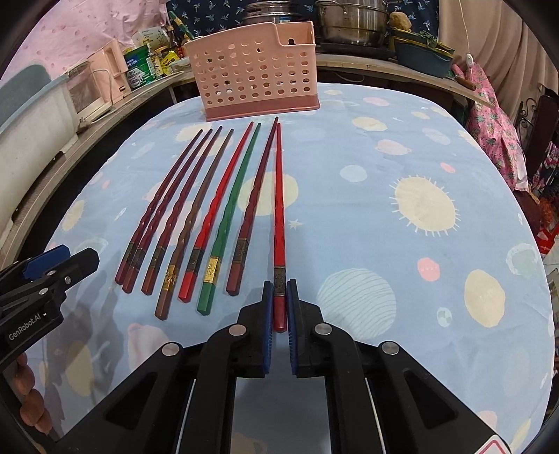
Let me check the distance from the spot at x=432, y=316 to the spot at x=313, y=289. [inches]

Approx. 3.1 in

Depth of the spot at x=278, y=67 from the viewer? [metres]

Approx. 0.233 m

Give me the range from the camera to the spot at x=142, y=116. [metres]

Approx. 0.474 m

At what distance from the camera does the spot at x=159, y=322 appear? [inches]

Approx. 4.8 in

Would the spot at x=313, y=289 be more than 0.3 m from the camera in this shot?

No

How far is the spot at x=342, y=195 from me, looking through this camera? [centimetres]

Approx. 16.8 cm

